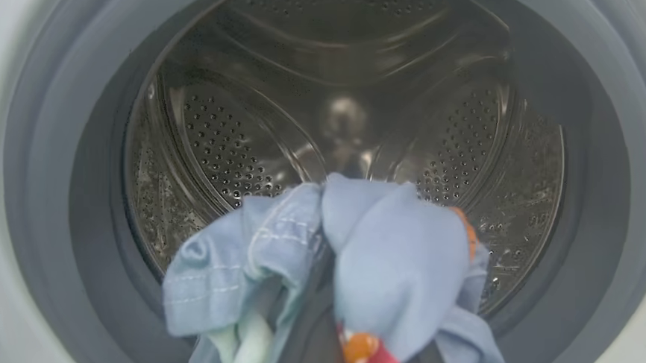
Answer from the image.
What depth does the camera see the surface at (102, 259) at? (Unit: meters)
About 0.208 meters

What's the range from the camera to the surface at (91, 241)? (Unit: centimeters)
About 19.5 centimeters

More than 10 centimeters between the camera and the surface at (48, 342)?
Yes

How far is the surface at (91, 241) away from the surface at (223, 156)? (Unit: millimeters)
About 274 millimeters

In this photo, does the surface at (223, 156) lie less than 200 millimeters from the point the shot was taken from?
No

